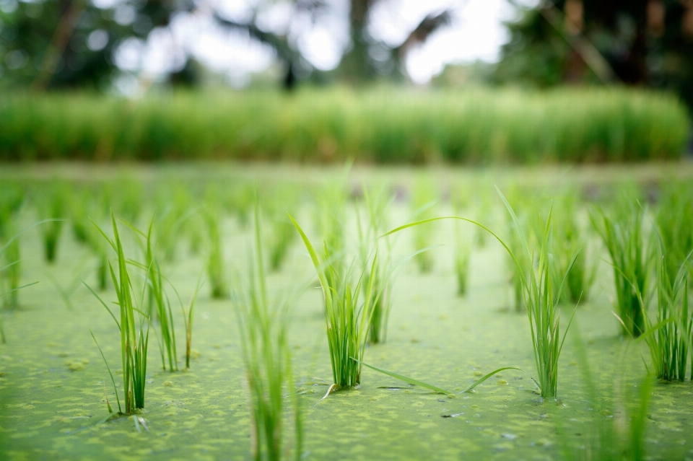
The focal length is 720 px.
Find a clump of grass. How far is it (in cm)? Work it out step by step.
Position in the image: (534, 296)
Edges: (497, 187), (556, 394)
Span in the image = √((556 − 497)² + (394 − 187)²) = 215 px
Real span ≈ 30.0 cm
Depth = focal length × real span / span in the image = 720 × 30.0 / 215 = 100.5 cm
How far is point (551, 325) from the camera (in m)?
1.00
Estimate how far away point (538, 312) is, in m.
1.00
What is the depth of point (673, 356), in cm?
103.6
